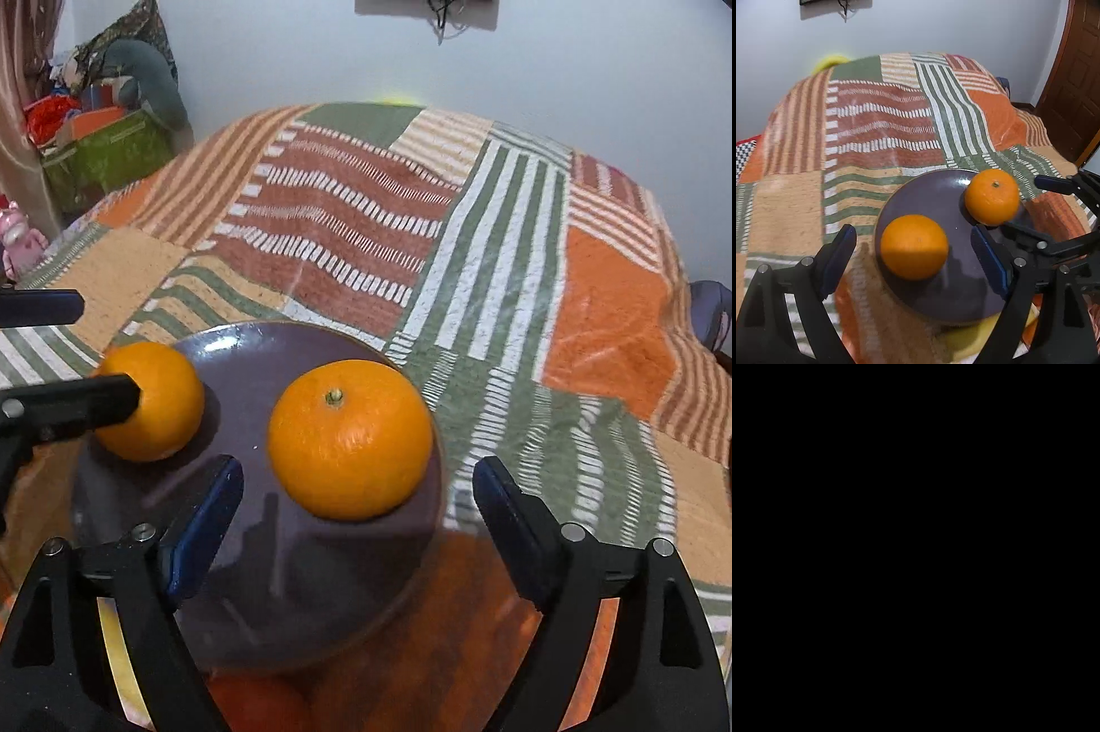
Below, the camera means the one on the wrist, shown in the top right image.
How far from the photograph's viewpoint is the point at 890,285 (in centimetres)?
14.2

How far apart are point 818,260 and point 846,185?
14.6 cm

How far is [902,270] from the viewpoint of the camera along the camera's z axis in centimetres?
13.5

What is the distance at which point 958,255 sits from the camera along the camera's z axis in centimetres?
17.4

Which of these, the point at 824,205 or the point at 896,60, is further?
the point at 896,60

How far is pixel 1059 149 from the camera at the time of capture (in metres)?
1.42

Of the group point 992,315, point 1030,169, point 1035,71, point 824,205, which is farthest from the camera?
point 1035,71

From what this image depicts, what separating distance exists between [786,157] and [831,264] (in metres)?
0.23

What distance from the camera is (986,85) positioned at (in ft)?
1.26

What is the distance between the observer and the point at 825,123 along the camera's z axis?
246 millimetres

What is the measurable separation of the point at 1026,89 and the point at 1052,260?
211.8cm

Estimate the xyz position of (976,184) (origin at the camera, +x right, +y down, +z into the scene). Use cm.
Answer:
(6.4, 0.3, 18.1)

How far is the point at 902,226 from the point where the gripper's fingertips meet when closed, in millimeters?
20

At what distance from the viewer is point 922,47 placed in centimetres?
88.8

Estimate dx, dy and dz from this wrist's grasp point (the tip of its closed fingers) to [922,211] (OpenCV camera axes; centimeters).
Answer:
(0.8, 0.1, 7.2)

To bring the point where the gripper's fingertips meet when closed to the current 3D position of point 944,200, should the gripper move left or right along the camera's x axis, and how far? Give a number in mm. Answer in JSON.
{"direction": "right", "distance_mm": 36}

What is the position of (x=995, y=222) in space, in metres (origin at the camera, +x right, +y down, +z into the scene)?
(0.086, 0.044, 0.172)

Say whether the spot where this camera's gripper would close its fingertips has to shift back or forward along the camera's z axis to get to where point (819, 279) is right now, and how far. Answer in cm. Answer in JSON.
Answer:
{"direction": "back", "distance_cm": 7.1}

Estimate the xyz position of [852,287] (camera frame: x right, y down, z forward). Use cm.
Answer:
(-6.7, 10.9, 14.4)

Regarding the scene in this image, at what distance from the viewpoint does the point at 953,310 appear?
5.17 inches

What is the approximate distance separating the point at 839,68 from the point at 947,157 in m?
0.30

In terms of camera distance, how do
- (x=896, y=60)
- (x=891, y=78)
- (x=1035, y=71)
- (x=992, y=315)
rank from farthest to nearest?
(x=1035, y=71) → (x=896, y=60) → (x=891, y=78) → (x=992, y=315)

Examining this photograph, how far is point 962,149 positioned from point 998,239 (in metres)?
0.17

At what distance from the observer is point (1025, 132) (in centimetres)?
32.2

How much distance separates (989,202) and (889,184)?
0.13 metres

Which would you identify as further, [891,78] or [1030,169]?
[891,78]
